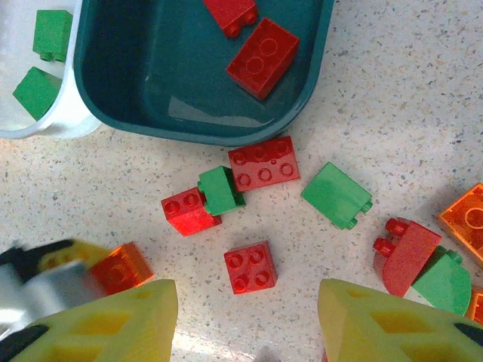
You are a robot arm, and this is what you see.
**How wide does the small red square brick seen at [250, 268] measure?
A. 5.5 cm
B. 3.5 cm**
B

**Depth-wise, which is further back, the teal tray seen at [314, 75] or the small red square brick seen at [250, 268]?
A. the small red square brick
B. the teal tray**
A

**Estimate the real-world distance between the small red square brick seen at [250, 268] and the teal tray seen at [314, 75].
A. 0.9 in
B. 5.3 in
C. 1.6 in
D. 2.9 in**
B

